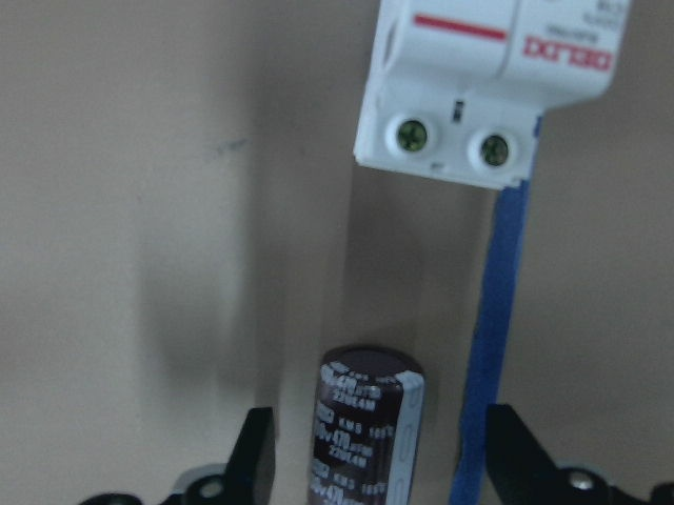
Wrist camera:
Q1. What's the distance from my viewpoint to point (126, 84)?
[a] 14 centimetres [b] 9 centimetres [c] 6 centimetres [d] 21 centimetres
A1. [a]

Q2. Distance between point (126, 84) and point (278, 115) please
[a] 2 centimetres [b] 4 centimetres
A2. [b]

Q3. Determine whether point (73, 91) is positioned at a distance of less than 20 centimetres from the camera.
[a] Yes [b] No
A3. [a]

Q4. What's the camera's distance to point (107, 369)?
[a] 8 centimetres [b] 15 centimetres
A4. [b]

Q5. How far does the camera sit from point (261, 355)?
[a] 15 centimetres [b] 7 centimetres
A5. [a]

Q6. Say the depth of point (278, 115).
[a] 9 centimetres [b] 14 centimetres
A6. [b]

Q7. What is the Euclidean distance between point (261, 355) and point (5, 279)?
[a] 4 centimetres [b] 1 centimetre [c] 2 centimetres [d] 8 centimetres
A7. [d]

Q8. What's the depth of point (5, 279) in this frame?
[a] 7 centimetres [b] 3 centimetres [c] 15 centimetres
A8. [c]

